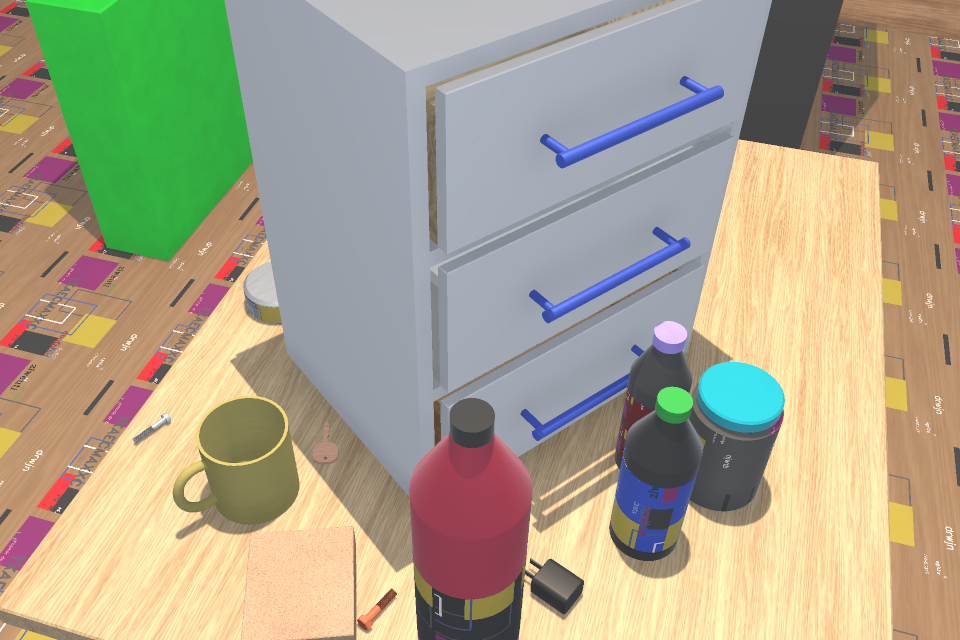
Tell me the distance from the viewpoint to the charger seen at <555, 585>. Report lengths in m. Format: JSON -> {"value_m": 0.84}
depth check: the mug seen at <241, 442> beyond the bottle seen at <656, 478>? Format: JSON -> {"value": true}
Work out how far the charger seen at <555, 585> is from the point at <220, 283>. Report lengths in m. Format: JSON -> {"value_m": 1.49}
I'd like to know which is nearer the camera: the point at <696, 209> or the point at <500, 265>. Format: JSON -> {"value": "point at <500, 265>"}
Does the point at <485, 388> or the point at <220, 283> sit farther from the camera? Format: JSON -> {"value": "point at <220, 283>"}
